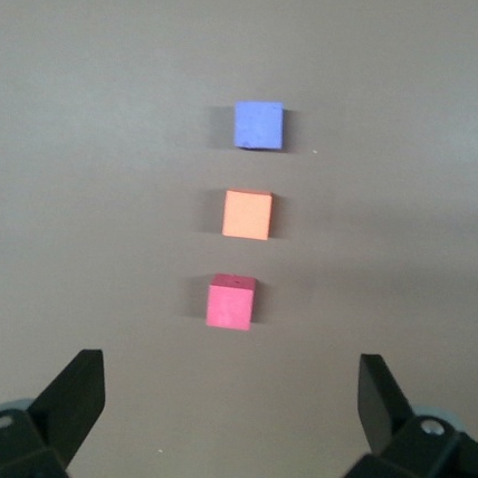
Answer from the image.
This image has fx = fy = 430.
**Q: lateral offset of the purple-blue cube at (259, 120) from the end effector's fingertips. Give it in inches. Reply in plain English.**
Lining my fingers up with the purple-blue cube at (259, 120) takes a sideways move of 0.4 inches right.

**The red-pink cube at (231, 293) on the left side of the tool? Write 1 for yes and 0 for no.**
1

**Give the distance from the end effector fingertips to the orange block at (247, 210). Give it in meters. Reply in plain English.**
The orange block at (247, 210) is located 0.415 meters from the end effector's fingertips.

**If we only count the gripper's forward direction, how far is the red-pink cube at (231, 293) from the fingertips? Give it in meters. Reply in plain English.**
Along the gripper's pointing direction, the red-pink cube at (231, 293) lies ahead of the fingertips by 0.429 meters.

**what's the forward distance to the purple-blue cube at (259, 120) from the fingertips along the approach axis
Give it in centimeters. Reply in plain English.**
Looking down the gripper's axis, the fingertips are behind the purple-blue cube at (259, 120) by 41.6 centimeters.

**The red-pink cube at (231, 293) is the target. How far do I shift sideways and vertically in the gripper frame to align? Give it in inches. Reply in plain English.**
To center the red-pink cube at (231, 293) on the tool axis, the gripper moves 1.1 inches left and 3.3 inches down.

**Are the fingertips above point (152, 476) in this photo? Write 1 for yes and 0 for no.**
1.

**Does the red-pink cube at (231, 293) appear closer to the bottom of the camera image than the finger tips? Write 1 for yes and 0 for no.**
0.

